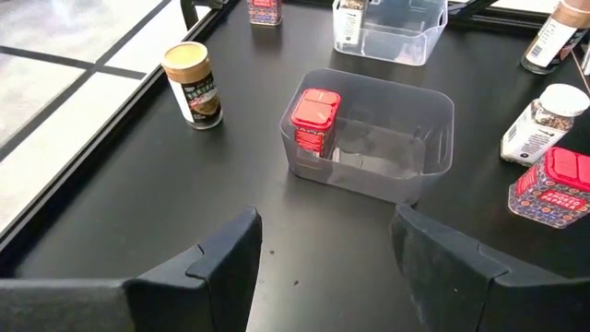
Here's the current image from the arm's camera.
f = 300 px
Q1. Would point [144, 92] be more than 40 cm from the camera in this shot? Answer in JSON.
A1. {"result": true}

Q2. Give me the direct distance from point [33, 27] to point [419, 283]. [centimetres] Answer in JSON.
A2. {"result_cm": 319.4}

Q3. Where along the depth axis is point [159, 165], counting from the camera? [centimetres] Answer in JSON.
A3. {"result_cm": 42.6}

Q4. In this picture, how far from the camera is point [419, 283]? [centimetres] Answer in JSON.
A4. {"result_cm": 8.5}

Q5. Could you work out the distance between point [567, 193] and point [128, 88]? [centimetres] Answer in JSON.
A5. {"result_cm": 209.8}

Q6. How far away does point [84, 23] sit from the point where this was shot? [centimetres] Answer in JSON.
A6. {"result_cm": 230.3}

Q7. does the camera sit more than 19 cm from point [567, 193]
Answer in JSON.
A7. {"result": true}

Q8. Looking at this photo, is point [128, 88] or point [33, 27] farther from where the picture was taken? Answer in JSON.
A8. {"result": "point [33, 27]"}

